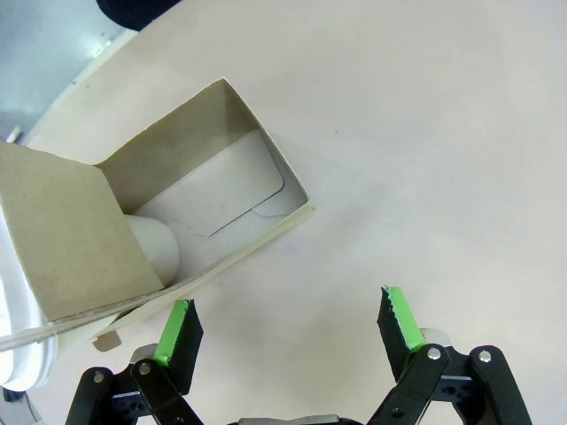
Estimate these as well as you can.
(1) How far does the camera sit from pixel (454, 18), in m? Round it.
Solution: 0.23
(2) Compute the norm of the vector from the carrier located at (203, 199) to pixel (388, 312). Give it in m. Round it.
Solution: 0.18
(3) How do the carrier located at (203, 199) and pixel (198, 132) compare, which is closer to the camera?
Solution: pixel (198, 132)
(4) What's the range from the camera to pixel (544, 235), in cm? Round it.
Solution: 21
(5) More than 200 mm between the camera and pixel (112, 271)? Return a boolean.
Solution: false
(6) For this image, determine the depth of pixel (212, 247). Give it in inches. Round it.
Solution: 10
